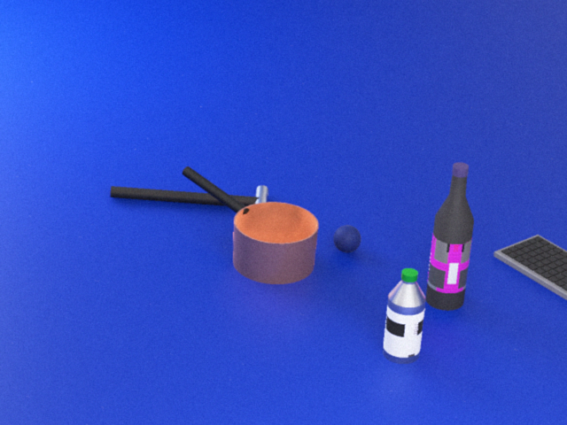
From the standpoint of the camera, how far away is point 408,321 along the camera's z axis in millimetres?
3414

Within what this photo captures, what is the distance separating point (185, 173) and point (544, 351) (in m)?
0.833

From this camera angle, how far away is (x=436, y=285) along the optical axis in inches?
142.39

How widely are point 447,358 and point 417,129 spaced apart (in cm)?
96.4

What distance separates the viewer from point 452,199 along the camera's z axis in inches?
139.46

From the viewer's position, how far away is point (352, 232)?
3.779 meters

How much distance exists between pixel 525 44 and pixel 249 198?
46.76 inches

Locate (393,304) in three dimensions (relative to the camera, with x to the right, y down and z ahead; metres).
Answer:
(0.203, 0.169, 3.409)

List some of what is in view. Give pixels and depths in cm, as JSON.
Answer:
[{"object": "ball", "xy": [346, 238], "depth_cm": 377.3}]

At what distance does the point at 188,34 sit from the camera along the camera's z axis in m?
4.733

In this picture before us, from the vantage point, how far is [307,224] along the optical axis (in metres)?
3.765

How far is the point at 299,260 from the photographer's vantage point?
12.053 feet

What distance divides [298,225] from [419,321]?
1.503 feet

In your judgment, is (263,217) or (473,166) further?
(473,166)

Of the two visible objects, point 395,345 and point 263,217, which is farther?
point 263,217

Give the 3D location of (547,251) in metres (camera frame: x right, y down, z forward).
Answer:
(0.545, 0.081, 3.828)

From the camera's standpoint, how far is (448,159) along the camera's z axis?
4.204 m

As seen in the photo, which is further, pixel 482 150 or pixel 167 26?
pixel 167 26
